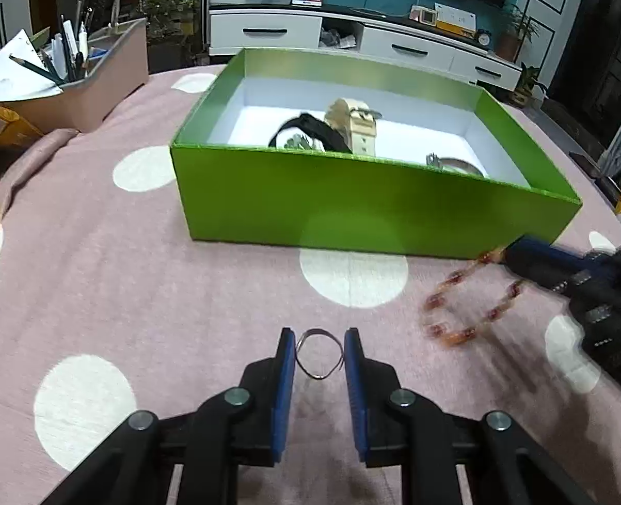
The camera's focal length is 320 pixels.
In this image, the depth of the spot at pixel (x=266, y=455) is roughly 64 millimetres.
The distance between the lens and the spot at pixel (x=121, y=245) is 193 millimetres.
The distance between the lens and the spot at pixel (x=514, y=42) is 1554 millimetres.
From the look of it, the spot at pixel (x=279, y=248) is 206 millimetres from the camera.
Measured from the camera, the spot at pixel (x=340, y=137) is 197 millimetres away.
The photo places the spot at pixel (x=132, y=327) at a depth of 158 millimetres.
In camera coordinates, the spot at pixel (x=170, y=122) has a depth of 302 millimetres.
From the spot at pixel (x=514, y=42) to the spot at pixel (x=121, y=245) it is 2590 millimetres.
